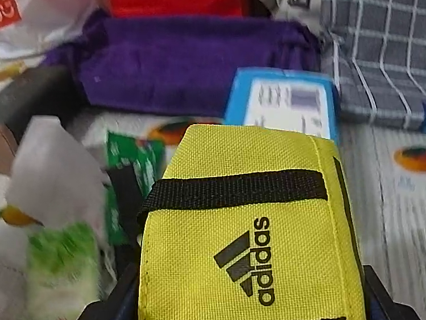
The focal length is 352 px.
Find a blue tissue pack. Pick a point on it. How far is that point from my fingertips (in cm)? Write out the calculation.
Where the fingertips would meet: at (253, 275), depth ≈ 12.9 cm
Blue tissue pack: at (283, 102), depth ≈ 27.8 cm
Ahead = object depth − fingertip depth = 27.8 − 12.9 = 14.9 cm
Right of the fingertips ≈ 2.6 cm
Down from the fingertips ≈ -9.8 cm
Straight-line distance = √(ahead² + right² + down²) = √(14.9² + 2.6² + (-9.8)²) = 18.0 cm
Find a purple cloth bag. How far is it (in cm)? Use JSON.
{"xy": [187, 65], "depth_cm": 44.0}
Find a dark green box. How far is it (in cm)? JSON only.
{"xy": [16, 117], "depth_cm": 27.7}
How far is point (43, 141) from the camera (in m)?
0.26
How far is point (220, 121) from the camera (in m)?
0.36
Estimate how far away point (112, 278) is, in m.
0.23
